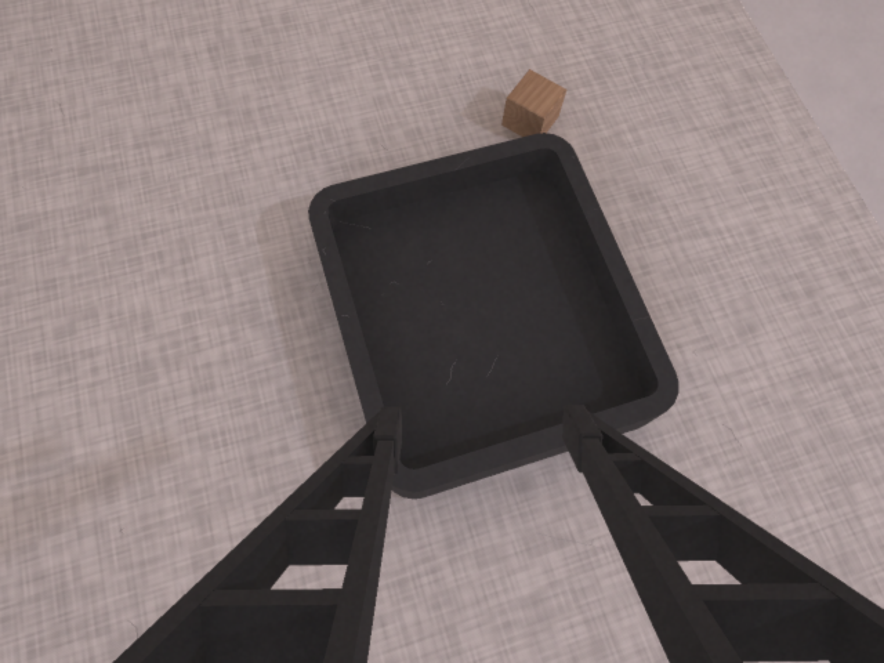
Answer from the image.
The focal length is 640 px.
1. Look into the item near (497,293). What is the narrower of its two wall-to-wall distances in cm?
11.2 cm
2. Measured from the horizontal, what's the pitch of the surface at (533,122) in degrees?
89°
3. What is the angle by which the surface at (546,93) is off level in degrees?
0°
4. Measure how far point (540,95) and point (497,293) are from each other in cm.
10.6 cm
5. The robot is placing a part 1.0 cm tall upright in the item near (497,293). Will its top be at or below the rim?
Yes
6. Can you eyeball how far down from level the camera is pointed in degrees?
70°
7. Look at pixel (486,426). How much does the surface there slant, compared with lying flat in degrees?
0°
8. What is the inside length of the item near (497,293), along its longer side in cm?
12.7 cm
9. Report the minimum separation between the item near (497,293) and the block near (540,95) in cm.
1.3 cm
